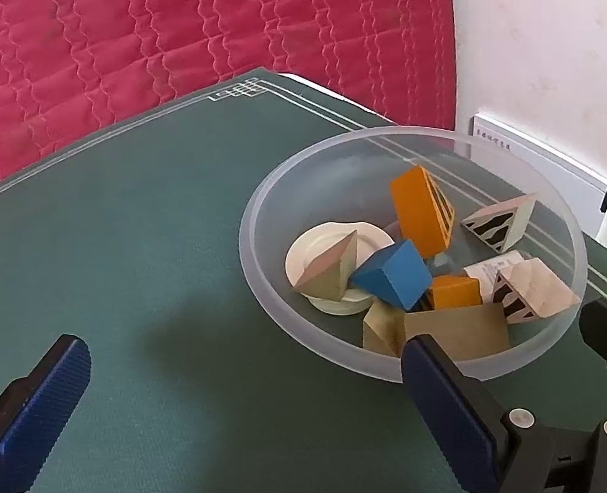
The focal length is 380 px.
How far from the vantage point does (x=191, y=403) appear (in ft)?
0.61

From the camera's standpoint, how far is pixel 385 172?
0.31 m

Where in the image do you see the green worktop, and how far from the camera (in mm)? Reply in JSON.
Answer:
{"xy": [134, 261], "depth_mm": 271}

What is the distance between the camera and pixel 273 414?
179 millimetres

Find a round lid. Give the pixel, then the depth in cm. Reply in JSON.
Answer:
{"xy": [307, 246], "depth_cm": 23.0}

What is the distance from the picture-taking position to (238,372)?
0.20m

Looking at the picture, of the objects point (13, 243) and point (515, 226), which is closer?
point (515, 226)

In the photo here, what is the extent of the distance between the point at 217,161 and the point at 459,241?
0.24 metres

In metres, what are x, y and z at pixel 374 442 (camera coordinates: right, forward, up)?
(0.037, 0.164, -0.093)

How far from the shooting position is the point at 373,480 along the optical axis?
0.15m

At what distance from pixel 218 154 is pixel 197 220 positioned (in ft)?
0.34

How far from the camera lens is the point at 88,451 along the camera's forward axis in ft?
0.53

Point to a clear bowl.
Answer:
[263, 249]

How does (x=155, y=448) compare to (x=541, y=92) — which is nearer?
(x=155, y=448)

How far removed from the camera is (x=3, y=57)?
0.35 meters

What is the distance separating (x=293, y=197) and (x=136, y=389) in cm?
16.7

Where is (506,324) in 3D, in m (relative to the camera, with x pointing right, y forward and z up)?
(0.103, 0.171, -0.040)

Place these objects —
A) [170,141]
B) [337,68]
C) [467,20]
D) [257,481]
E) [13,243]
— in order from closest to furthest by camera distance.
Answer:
[257,481]
[13,243]
[170,141]
[337,68]
[467,20]

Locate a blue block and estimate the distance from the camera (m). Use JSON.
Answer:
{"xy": [391, 273], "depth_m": 0.182}

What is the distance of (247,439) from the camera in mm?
170

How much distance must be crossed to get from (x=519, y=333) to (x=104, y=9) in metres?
0.57
